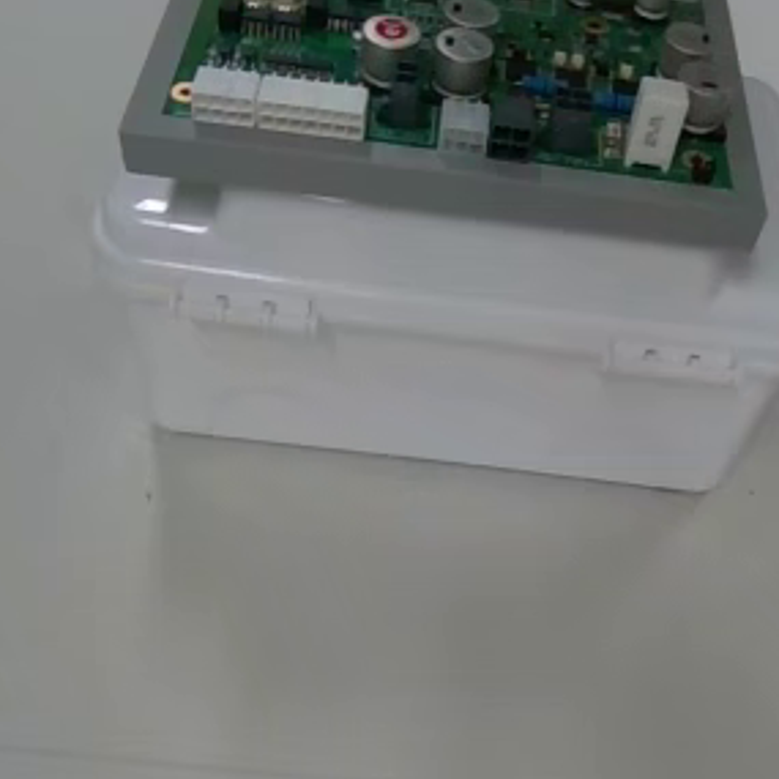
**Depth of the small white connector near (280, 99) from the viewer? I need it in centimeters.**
32 cm.

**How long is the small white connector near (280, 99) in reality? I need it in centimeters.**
3 cm.

